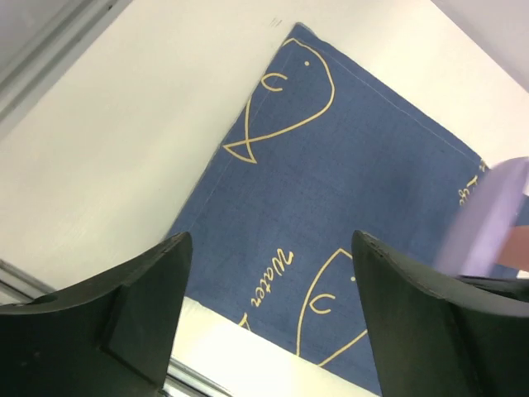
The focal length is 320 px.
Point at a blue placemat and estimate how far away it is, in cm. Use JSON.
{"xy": [326, 156], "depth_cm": 47.6}
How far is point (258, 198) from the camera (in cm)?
43.8
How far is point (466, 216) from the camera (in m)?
0.297
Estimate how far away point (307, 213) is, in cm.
45.7
